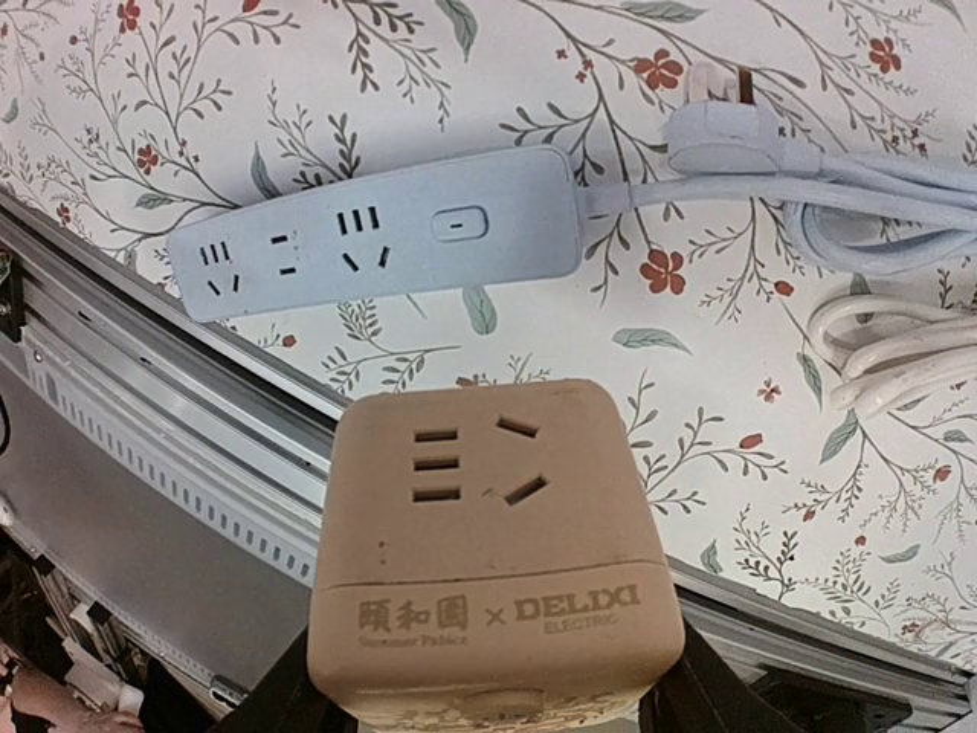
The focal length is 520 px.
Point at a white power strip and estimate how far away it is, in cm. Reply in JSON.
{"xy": [493, 217], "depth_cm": 16.2}
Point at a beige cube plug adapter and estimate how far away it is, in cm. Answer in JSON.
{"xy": [496, 591], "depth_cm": 6.8}
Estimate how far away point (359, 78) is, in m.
0.174
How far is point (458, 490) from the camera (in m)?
0.082
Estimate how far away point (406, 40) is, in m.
0.164
